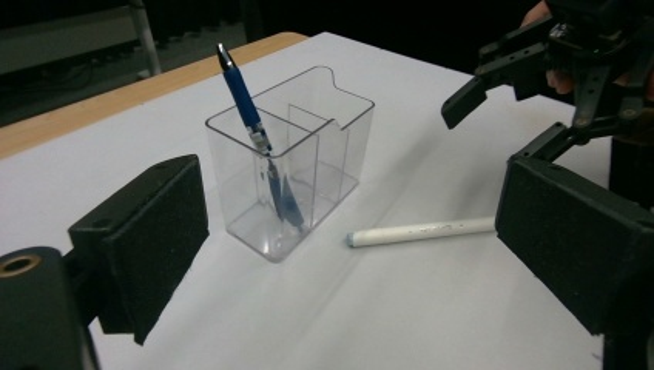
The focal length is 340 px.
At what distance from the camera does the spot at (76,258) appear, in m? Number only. 0.060
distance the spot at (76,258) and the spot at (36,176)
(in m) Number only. 0.331
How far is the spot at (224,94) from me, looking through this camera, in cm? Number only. 44.6
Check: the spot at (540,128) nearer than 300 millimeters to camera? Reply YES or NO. NO.
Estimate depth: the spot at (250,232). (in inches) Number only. 9.9
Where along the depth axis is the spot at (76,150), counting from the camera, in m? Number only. 0.337
